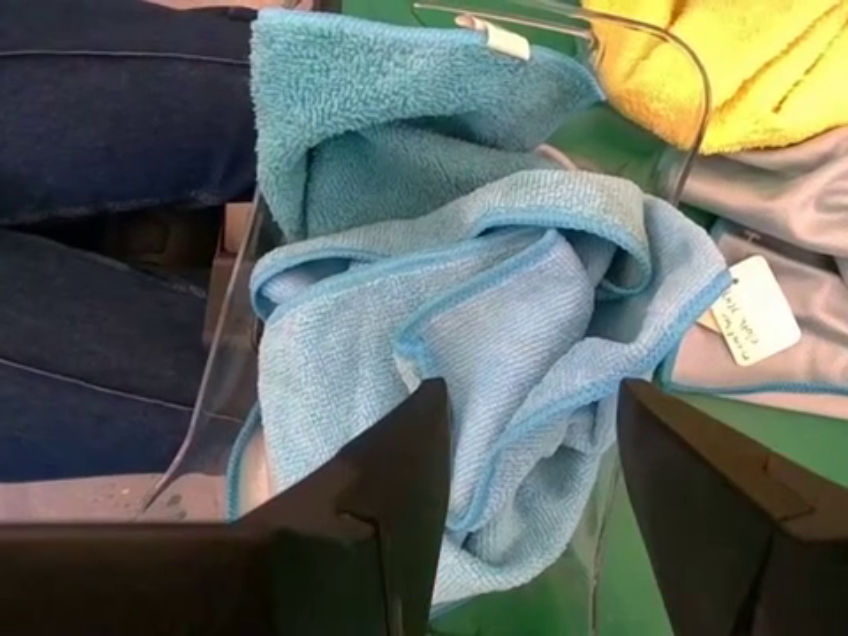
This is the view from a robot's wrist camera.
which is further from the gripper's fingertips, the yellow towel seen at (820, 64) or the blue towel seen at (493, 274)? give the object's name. yellow towel
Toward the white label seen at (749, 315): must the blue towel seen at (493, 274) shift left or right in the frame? right
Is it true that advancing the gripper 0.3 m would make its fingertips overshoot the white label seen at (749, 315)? yep
